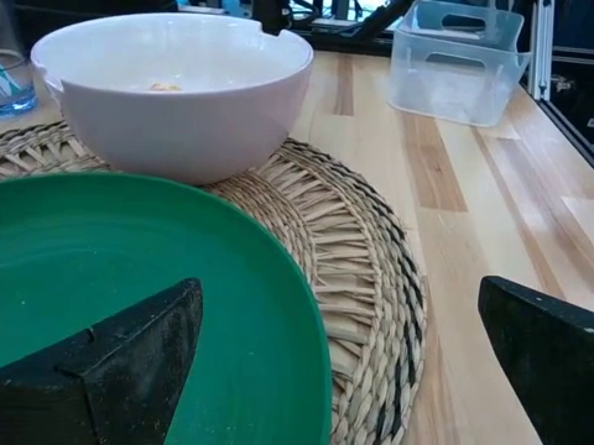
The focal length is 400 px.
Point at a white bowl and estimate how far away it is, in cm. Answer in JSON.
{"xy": [191, 135], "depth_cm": 23.5}
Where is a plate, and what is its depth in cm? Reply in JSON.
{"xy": [38, 251], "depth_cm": 23.0}
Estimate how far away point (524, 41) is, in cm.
55.0
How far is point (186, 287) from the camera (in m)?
0.10
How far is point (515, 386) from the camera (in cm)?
9.2
